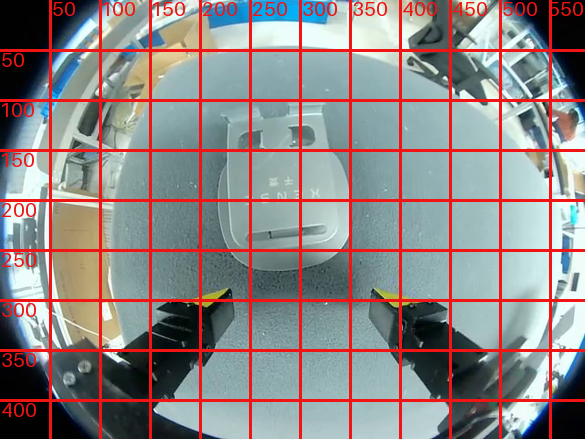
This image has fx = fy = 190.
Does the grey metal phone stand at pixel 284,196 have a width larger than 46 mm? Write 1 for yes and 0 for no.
1
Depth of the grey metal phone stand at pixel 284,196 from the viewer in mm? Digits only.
100
